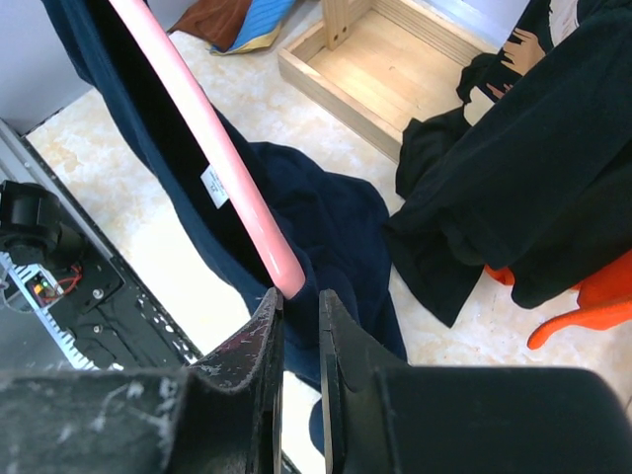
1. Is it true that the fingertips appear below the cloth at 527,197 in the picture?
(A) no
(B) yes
B
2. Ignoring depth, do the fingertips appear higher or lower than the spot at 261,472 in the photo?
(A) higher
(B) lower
A
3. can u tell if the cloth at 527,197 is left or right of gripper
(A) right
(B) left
A
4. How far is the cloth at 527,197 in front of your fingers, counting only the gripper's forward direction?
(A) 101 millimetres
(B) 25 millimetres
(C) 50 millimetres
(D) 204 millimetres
A
